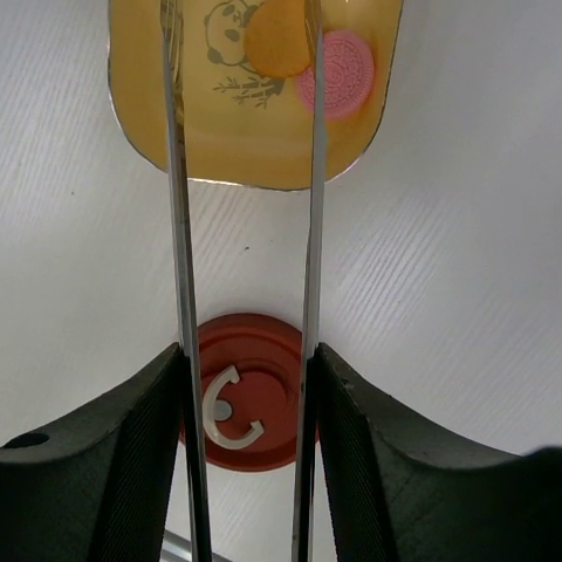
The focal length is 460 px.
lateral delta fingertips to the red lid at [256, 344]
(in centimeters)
right: 0.3
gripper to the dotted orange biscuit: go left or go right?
right
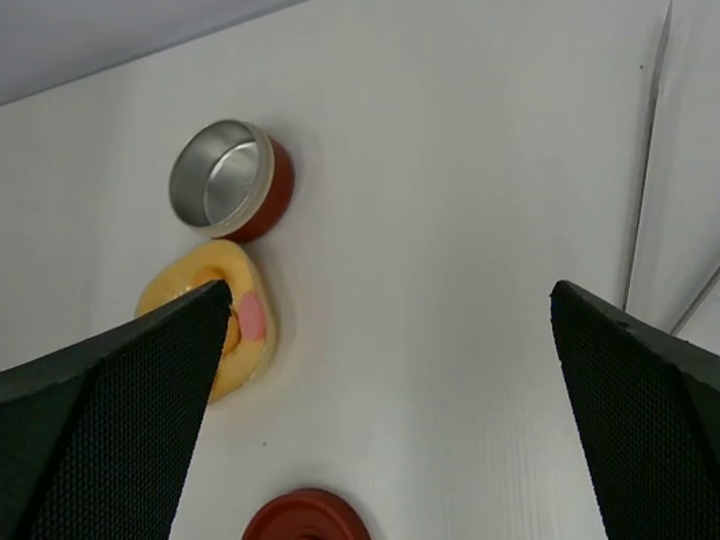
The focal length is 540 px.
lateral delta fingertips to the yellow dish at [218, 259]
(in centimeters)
left: 16.6
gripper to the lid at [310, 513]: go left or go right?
left
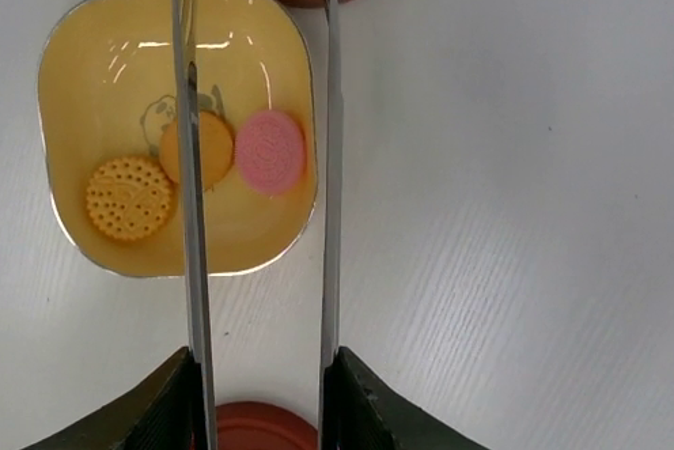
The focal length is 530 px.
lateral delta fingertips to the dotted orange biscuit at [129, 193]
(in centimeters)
left: 7.7
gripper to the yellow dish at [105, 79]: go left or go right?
left
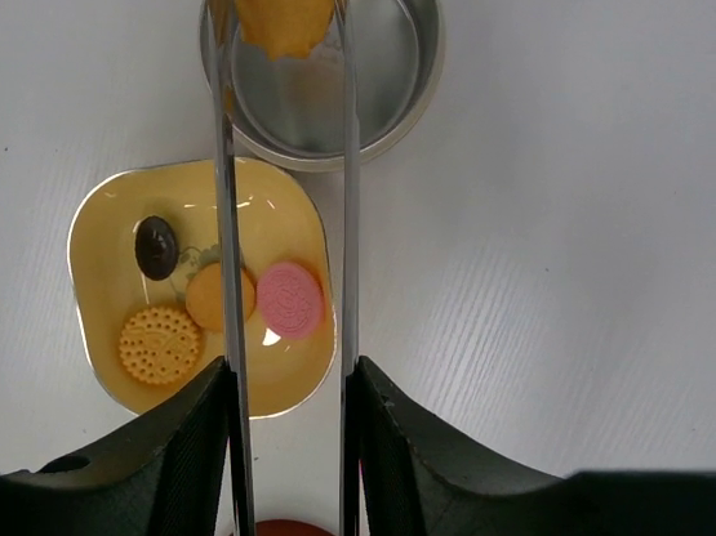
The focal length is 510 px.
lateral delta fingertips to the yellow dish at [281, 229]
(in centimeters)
left: 0.8
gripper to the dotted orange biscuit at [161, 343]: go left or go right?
left
